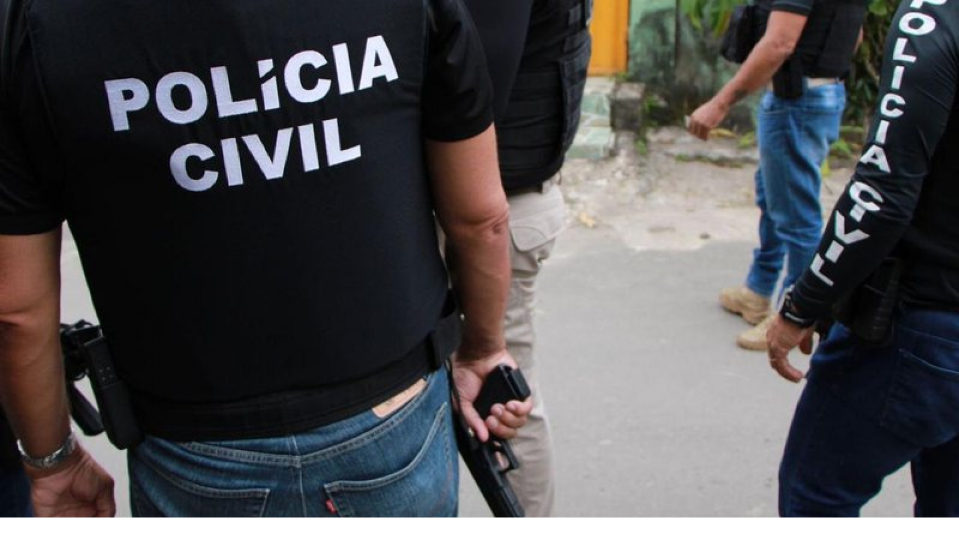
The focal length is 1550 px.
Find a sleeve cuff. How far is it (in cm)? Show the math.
Pixel: (459, 129)
Endpoints: (424, 136), (492, 121)
Span in the image = sqrt((492 - 424)^2 + (136 - 121)^2) = 70 px
Physical span ≈ 8.7 cm
Distance from the camera = focal length * physical span / span in the image = 1550 * 8.7 / 70 = 192.6 cm
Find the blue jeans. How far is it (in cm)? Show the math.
Pixel: (310, 469)
Endpoints: (132, 489), (454, 454)
Span in the image = sqrt((454 - 132)^2 + (489 - 454)^2) = 324 px
Physical span ≈ 40.7 cm
Distance from the camera = focal length * physical span / span in the image = 1550 * 40.7 / 324 = 194.7 cm
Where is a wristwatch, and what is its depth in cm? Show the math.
Pixel: (52, 456)
Endpoints: (22, 460), (76, 447)
Span in the image = sqrt((76 - 22)^2 + (460 - 447)^2) = 56 px
Physical span ≈ 7.2 cm
Distance from the camera = focal length * physical span / span in the image = 1550 * 7.2 / 56 = 199.3 cm
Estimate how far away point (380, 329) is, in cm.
193.6
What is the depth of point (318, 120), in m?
1.809
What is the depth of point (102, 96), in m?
1.745
